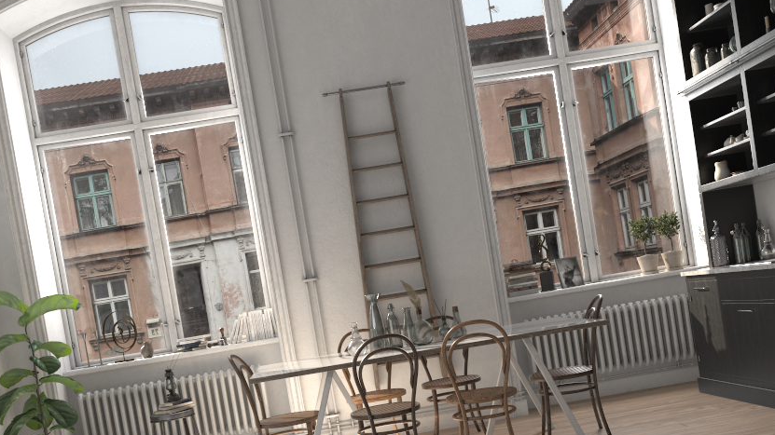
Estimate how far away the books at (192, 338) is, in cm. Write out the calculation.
Opposite edges: (177, 342), (211, 336)
Actual size ~ 28.2 cm
Size in the image = sqrt((211 - 177)**2 + (342 - 336)**2) = 35 px
Focal length ~ 830 px
Depth = focal length * actual size / size in the image = 830 * 28.2 / 35 = 668.7 cm
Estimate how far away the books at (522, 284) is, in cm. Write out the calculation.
Opposite edges: (507, 285), (538, 285)
Actual size ~ 26.2 cm
Size in the image = 538 - 507 = 31 px
Depth = focal length * actual size / size in the image = 830 * 26.2 / 31 = 701.5 cm
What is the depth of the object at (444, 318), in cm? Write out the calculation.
Opposite edges: (446, 300), (445, 336)
Actual size ~ 24.7 cm
Size in the image = sqrt((446 - 445)**2 + (336 - 300)**2) = 36 px
Depth = focal length * actual size / size in the image = 830 * 24.7 / 36 = 569.5 cm
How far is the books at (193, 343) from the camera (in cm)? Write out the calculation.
Opposite edges: (177, 343), (206, 341)
Actual size ~ 24.5 cm
Size in the image = sqrt((206 - 177)**2 + (343 - 341)**2) = 29 px
Depth = focal length * actual size / size in the image = 830 * 24.5 / 29 = 701.2 cm
